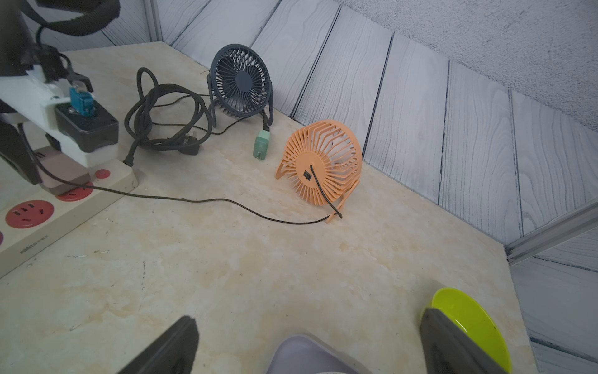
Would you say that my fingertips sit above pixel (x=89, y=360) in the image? yes
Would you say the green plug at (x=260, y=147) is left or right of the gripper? left
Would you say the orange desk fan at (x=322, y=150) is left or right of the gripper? right
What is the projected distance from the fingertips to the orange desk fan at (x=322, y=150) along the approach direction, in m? 0.275 metres
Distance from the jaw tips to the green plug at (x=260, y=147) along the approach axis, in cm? 35.3 centimetres
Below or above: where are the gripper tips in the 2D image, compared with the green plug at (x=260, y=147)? below
